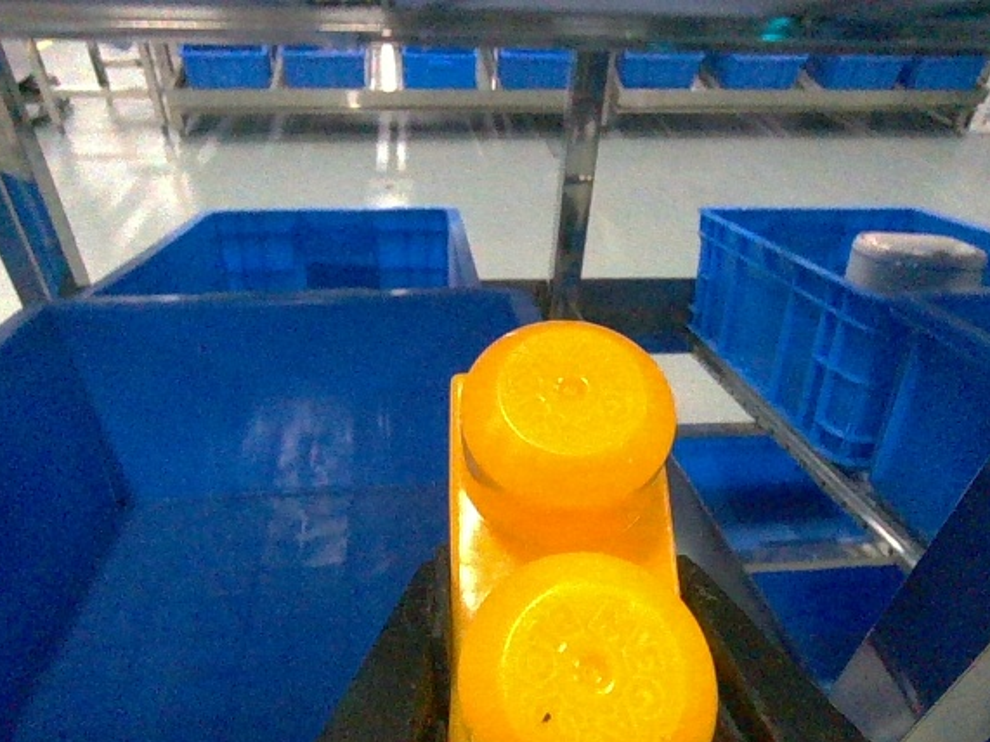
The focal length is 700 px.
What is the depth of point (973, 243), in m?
0.862
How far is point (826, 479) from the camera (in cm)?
68.6
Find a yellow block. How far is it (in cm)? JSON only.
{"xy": [583, 697], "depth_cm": 6.4}
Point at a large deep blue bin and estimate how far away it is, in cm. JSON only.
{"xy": [366, 247], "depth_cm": 91.8}
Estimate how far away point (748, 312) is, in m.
0.826
